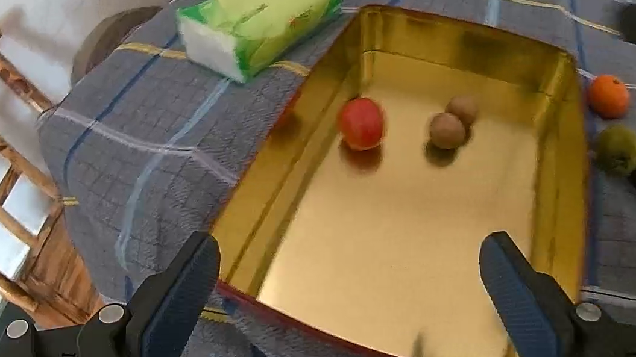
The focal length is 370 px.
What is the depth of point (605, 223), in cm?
20.2
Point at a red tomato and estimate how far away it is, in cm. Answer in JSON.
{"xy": [360, 121], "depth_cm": 23.4}
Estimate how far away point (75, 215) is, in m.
0.31
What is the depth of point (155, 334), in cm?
6.4
